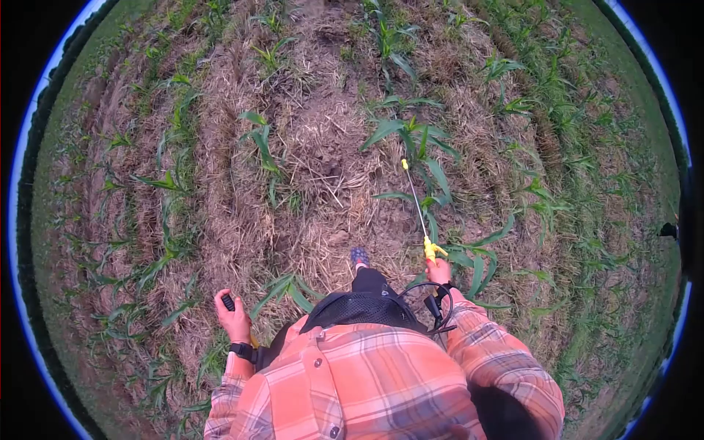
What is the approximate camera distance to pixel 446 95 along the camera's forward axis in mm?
1158

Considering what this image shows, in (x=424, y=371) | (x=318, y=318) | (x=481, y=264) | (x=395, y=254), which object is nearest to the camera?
(x=424, y=371)

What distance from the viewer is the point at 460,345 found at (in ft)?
1.06

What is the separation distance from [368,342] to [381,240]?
37.76 inches

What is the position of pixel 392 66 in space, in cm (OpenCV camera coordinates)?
(27.3, -111.5, 128.6)

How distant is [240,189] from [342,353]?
1216mm

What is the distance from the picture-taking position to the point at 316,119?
4.085ft

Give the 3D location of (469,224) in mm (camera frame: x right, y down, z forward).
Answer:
(708, -7, 1245)

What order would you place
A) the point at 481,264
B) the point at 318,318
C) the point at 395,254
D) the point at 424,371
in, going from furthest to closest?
the point at 395,254 > the point at 481,264 > the point at 318,318 > the point at 424,371

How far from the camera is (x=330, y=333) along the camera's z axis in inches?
12.11

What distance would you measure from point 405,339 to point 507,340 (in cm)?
18.1

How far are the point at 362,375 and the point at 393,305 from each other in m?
0.19

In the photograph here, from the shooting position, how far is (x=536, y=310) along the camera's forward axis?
1.11 meters

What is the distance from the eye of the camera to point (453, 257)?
1064 mm

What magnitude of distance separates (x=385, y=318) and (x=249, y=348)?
30.5 cm

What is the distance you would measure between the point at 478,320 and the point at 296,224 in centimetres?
106.6

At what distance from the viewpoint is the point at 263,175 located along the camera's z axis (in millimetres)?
1178

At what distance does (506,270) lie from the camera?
1218 millimetres

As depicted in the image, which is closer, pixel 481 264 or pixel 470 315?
pixel 470 315

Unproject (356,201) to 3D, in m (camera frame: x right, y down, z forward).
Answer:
(0.017, -0.126, 1.216)

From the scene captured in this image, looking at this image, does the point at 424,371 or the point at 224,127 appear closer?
the point at 424,371

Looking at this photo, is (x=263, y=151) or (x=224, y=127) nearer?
(x=263, y=151)

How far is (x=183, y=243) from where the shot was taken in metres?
1.17
